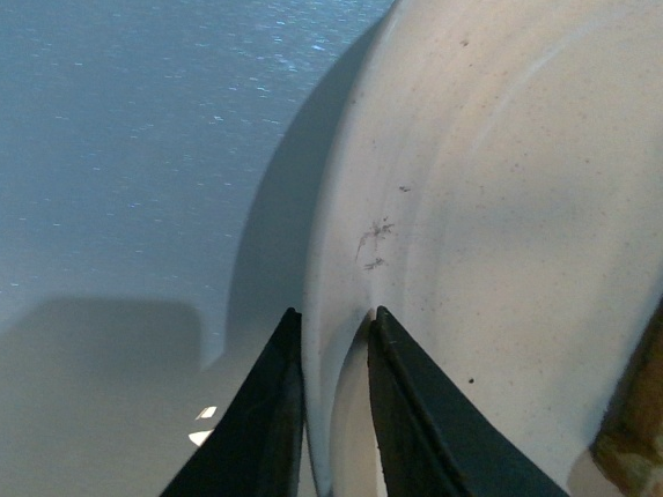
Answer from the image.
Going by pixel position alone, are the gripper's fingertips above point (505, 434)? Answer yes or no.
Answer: yes
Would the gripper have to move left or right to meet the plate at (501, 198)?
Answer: right
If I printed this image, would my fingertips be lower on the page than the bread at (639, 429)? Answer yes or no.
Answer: no
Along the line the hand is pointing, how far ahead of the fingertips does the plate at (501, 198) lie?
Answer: 1.9 cm
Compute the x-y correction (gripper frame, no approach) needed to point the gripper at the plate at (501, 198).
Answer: 4.0 cm to the right; 2.1 cm up
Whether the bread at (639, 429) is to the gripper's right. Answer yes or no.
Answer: yes
